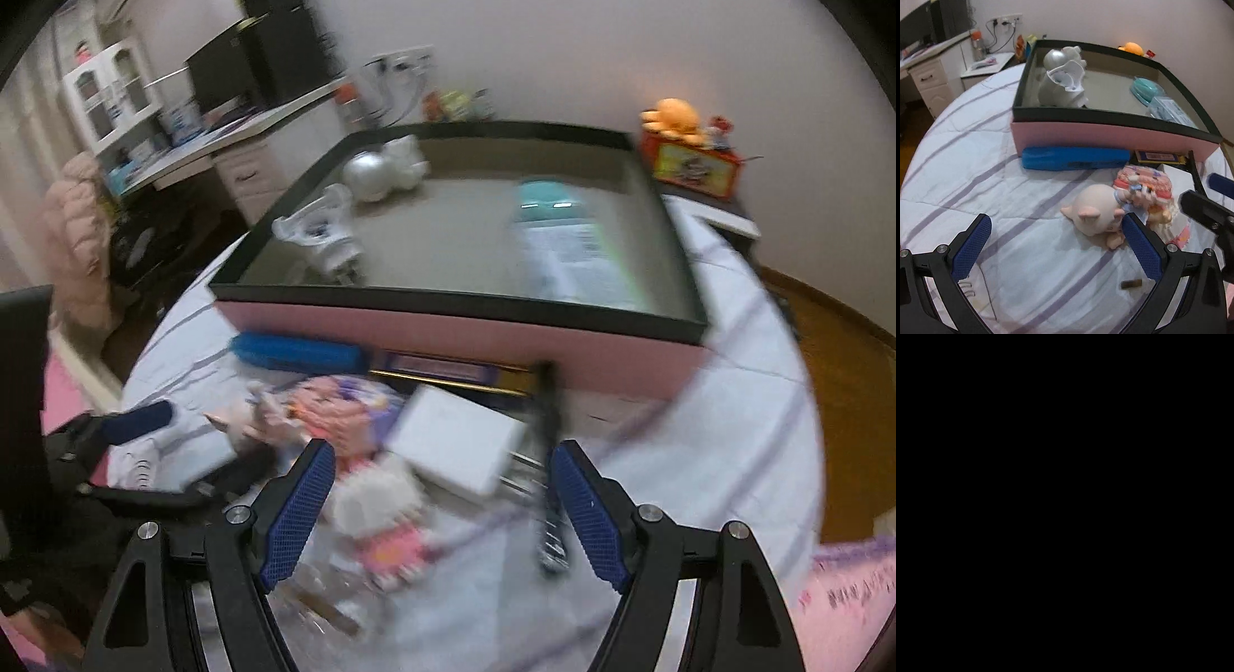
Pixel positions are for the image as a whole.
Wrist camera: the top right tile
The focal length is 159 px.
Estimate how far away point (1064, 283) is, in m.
0.10
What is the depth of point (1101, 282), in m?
0.10
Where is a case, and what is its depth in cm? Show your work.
Position in the image: (1074, 158)
Endpoints: (1075, 146), (1075, 169)
Span in pixels = 169 − 146 = 23 px
True span ≈ 2.2 cm
Distance from the camera = focal length × true span ÷ span in pixels = 159 × 2.2 ÷ 23 = 15.2 cm
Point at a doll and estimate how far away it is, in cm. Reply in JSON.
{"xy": [1095, 213], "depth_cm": 9.6}
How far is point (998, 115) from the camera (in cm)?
18.6
